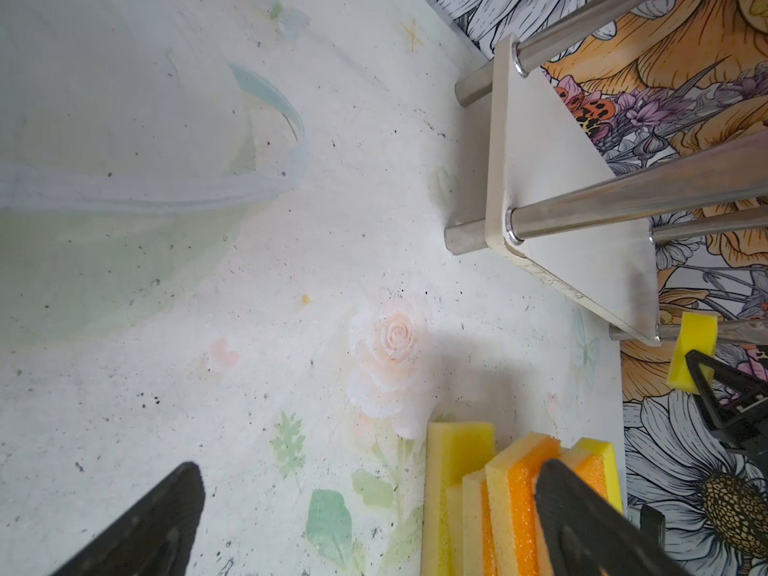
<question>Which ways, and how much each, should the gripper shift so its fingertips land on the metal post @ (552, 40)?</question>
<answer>15.4 cm right, 13.4 cm up and 29.1 cm forward to reach the metal post @ (552, 40).</answer>
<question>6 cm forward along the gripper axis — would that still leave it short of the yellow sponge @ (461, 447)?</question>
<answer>yes</answer>
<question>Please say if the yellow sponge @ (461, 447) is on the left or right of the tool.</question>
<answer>Right, as far as I can tell.</answer>
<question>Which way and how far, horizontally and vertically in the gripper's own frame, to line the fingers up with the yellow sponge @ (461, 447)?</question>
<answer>The in-plane displacement from the gripper axis to the yellow sponge @ (461, 447) amounts to 7.0 cm right and 14.4 cm down.</answer>
